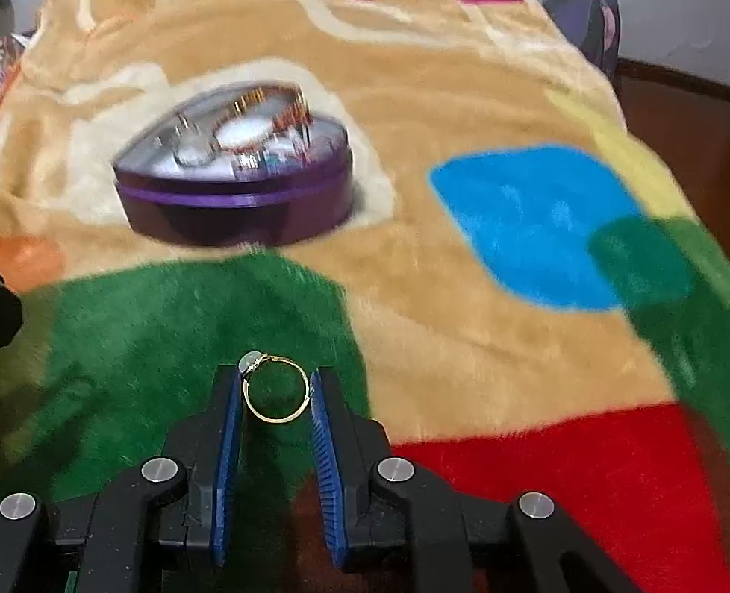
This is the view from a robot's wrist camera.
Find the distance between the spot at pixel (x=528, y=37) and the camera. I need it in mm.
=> Somewhere near 484 millimetres.
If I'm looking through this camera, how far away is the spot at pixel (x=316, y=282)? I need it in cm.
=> Looks like 15.3 centimetres.
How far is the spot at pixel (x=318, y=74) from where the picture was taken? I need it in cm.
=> Estimated at 26.5 centimetres.
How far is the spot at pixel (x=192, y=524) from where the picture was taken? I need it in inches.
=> About 2.5 inches from the camera.
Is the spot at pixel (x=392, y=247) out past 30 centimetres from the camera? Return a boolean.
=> False
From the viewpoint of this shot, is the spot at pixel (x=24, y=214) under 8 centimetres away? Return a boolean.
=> False
